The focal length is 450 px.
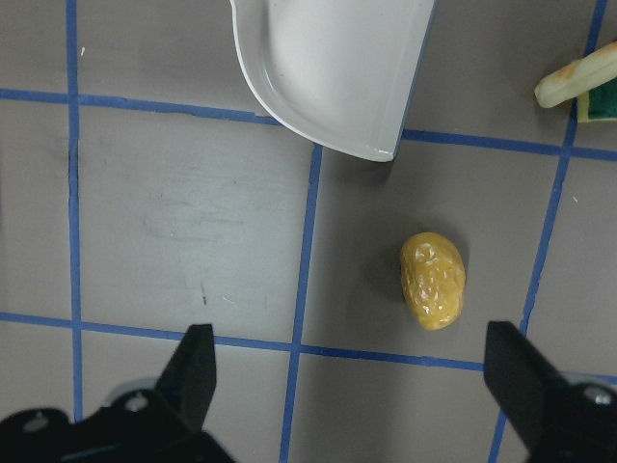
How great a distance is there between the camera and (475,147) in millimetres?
441

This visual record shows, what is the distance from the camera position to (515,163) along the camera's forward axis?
1.452 feet

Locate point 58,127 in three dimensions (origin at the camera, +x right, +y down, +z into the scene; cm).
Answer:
(-25.5, -10.3, 44.6)

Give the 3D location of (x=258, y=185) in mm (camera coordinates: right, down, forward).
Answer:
(-54, -45, 449)

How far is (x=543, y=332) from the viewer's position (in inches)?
18.29

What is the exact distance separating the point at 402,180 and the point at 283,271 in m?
0.151

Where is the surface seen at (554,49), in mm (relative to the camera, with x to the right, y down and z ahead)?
(233, -174, 428)

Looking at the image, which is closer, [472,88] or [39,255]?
[472,88]

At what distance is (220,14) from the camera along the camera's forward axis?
1.411 ft

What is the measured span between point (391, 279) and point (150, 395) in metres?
0.382

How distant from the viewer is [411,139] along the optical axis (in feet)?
1.439

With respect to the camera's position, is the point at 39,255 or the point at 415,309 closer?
the point at 415,309

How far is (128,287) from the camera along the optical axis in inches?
18.33

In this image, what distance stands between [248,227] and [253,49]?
0.553 ft

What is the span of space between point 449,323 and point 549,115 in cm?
23.0

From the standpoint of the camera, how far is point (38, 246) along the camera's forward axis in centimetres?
46.2

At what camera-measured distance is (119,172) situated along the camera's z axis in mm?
450

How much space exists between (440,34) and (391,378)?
35.0 centimetres

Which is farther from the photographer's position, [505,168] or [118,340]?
[118,340]

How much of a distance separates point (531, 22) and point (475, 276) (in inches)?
9.91

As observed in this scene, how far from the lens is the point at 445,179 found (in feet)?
1.461
